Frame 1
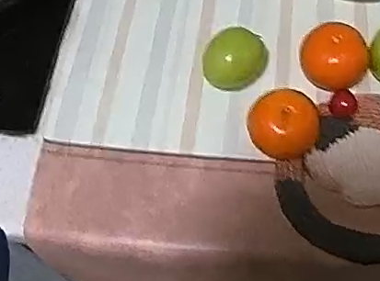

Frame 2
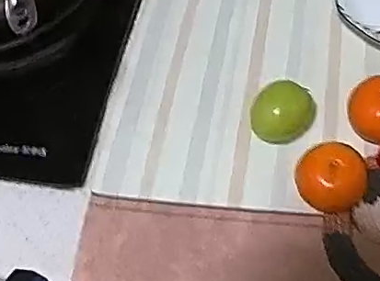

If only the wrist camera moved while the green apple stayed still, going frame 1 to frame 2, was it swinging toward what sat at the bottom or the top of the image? the top
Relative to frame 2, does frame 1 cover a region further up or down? down
